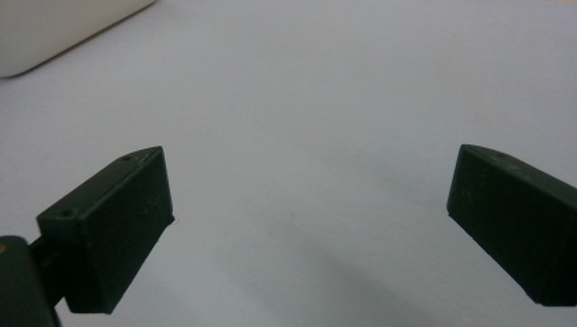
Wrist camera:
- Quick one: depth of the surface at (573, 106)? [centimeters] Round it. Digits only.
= 20
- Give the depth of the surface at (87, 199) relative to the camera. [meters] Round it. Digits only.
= 0.06
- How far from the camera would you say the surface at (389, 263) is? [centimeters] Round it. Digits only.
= 15
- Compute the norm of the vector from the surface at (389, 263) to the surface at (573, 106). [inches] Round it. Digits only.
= 7
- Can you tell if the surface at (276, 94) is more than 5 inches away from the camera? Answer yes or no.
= Yes
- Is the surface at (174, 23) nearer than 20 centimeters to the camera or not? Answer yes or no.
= No
